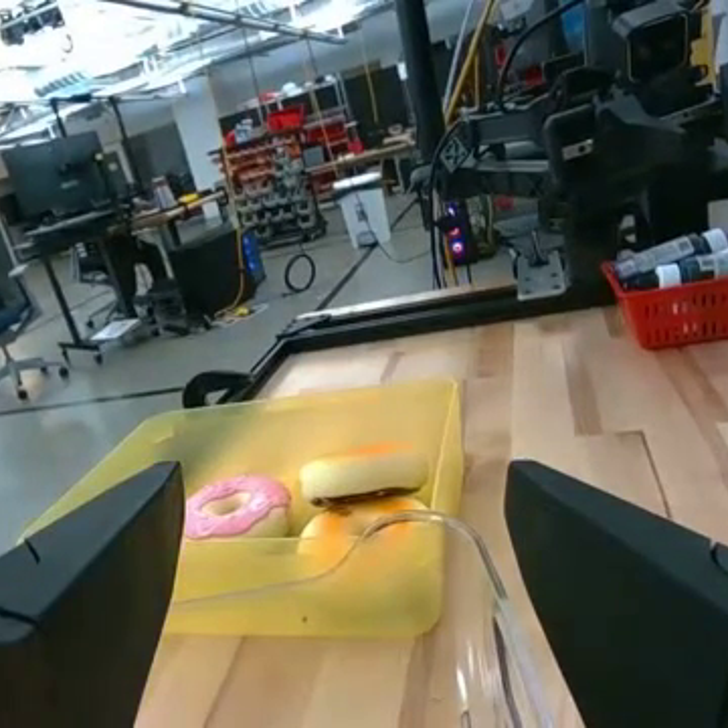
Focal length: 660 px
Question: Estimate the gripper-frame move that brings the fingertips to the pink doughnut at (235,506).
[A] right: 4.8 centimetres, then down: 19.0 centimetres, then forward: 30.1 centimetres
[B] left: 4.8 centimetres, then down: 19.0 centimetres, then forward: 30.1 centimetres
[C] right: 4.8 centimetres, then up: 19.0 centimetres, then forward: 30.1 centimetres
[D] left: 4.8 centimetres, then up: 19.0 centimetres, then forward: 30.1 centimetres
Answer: [B]

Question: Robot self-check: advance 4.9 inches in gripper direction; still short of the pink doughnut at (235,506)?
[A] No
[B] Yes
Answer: [B]

